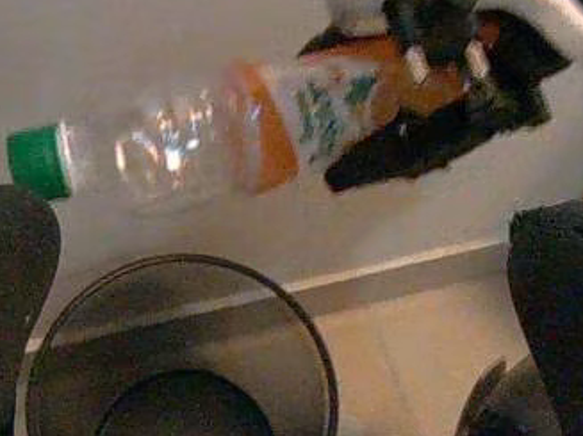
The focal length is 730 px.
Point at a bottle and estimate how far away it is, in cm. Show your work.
Position in the image: (239, 132)
Edge pixels: (220, 73), (258, 193)
Apparent span = √((258 - 220)² + (193 - 73)²) = 126 px
Actual span ≈ 4.6 cm
Depth = focal length × actual span / apparent span = 730 × 4.6 / 126 = 26.7 cm
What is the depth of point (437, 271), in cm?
95.5
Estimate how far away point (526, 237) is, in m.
0.097
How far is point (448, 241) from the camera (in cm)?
92.8
